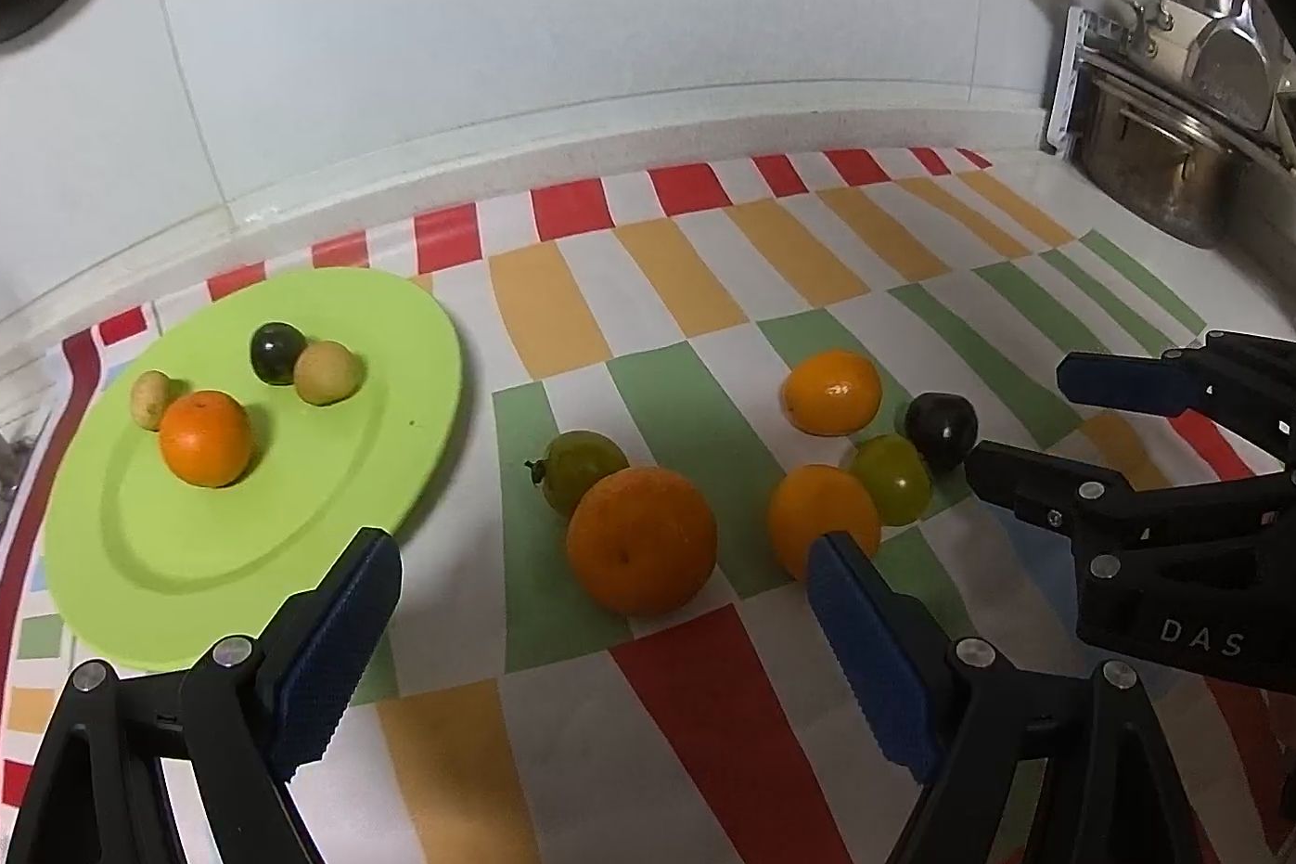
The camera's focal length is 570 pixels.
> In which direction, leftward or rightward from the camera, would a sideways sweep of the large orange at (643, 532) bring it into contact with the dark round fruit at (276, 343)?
leftward
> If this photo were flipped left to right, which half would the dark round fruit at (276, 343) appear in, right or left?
right
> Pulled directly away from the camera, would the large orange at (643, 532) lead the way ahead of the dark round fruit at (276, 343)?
no
